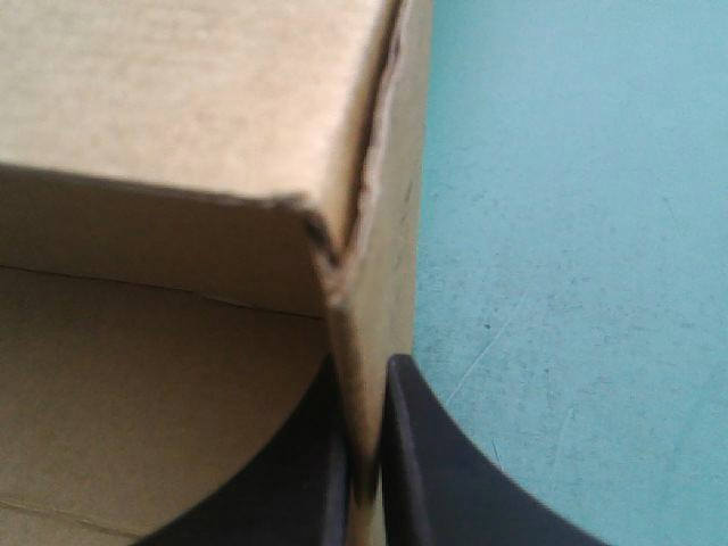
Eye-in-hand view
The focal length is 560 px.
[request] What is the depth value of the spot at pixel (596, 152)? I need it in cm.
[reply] Depth: 30.9 centimeters.
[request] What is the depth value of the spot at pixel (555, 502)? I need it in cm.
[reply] Depth: 22.1 centimeters.
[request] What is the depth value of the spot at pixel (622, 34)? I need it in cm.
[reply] Depth: 35.3 centimeters.
